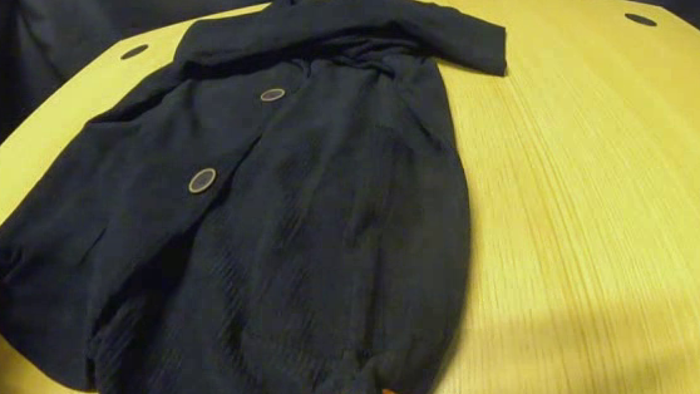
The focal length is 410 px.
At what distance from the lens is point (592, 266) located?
7.42 inches

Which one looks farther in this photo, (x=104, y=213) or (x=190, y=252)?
(x=104, y=213)

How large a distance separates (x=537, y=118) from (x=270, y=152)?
0.199 m

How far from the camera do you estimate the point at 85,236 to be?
0.246 m

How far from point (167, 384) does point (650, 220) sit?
286mm

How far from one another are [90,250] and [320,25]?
294 millimetres

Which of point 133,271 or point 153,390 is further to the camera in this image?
point 133,271

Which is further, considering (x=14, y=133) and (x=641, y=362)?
(x=14, y=133)

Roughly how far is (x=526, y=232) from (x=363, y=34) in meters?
0.253

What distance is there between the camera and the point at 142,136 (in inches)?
12.68

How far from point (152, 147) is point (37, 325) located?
0.576ft

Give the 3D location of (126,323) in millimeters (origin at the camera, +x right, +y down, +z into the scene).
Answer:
(-113, 67, 175)

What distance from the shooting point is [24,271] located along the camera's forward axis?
0.735 ft

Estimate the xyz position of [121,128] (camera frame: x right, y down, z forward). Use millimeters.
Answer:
(-209, -79, 337)

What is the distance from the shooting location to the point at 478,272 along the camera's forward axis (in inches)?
7.81

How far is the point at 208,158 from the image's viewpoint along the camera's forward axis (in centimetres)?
28.0

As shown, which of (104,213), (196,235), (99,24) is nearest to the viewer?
(196,235)

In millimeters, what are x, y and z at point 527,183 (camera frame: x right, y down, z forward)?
(109, -12, 241)

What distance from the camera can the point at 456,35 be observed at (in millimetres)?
365

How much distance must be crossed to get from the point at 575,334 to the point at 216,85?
0.370 metres

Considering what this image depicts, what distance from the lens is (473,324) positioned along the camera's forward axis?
0.583 ft

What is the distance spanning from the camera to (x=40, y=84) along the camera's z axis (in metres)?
0.765

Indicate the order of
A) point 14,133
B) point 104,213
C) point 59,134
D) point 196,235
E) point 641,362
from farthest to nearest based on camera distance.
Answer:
point 14,133 > point 59,134 > point 104,213 > point 196,235 > point 641,362
